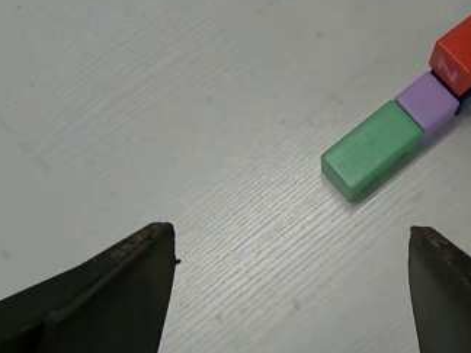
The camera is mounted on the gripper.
Placing cropped thumbnails of the green block at (371, 148) and the red-orange block at (465, 51) side by side in their original left-to-right order, which would be at the left end, the green block at (371, 148) or the red-orange block at (465, 51)?
the green block
To crop this photo so the green block at (371, 148) is cut out but the red-orange block at (465, 51) stays in, which side should be trimmed: right or left?
left
Relative to the light purple block at (429, 98), is the camera's pointing error a leftward one?
yes
